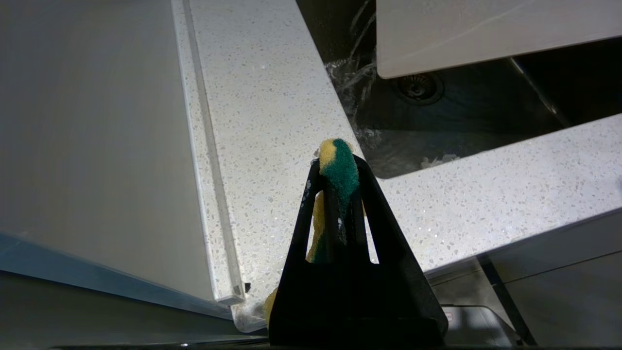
The depth of the spot at 403,195 is 326 millimetres.
The picture puts the spot at 469,197 at a depth of 323 millimetres.
In this image, the spot at 490,129 is behind the spot at 544,198 by roughly 326 millimetres.
